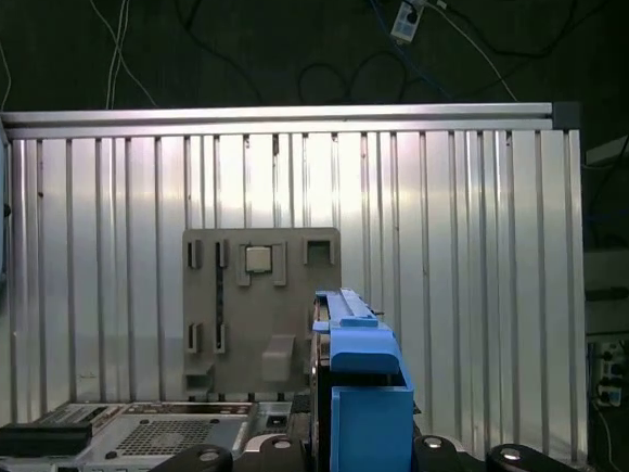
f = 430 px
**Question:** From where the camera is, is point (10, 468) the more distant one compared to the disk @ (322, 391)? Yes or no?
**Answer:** yes

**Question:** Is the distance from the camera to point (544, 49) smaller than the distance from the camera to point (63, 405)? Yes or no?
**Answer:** no

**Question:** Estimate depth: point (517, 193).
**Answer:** ~58.3 centimetres

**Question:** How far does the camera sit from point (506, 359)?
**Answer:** ~57.2 centimetres

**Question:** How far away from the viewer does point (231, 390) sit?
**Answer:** ~56.6 centimetres

